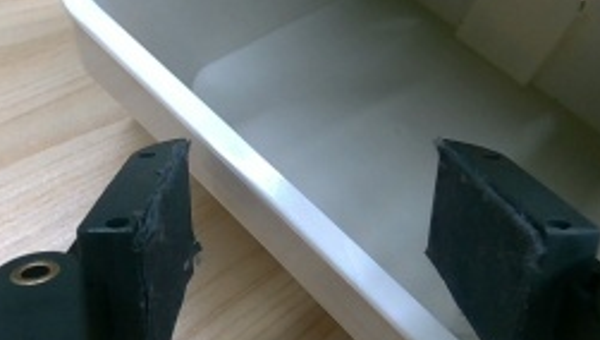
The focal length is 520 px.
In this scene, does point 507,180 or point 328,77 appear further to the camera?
point 328,77

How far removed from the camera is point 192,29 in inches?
6.85

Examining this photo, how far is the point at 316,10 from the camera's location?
21.6 cm

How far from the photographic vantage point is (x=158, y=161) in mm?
93

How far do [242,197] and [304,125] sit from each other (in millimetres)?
84

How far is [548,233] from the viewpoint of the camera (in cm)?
7.3

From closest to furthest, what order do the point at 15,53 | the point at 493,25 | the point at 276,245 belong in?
the point at 276,245
the point at 15,53
the point at 493,25

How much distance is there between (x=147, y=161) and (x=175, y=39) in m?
0.086

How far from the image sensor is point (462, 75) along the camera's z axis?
211 mm

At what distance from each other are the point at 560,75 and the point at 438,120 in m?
0.053

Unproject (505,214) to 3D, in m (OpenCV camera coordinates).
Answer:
(0.032, 0.007, 0.082)

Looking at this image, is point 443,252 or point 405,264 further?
point 405,264

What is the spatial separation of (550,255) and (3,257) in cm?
13.7

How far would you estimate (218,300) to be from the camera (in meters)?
0.147

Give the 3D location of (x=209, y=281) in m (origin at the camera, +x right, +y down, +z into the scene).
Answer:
(-0.027, 0.033, 0.149)

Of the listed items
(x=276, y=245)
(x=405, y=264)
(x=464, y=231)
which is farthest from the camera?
(x=405, y=264)

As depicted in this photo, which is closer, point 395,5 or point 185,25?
point 185,25

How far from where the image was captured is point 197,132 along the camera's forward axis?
3.89 inches

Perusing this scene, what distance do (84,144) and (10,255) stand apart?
43 mm

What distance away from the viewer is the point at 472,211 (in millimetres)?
91

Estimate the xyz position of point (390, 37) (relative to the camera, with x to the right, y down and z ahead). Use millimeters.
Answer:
(37, -54, 216)

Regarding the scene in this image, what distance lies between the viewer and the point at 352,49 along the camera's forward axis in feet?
0.681

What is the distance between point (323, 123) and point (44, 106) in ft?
0.316
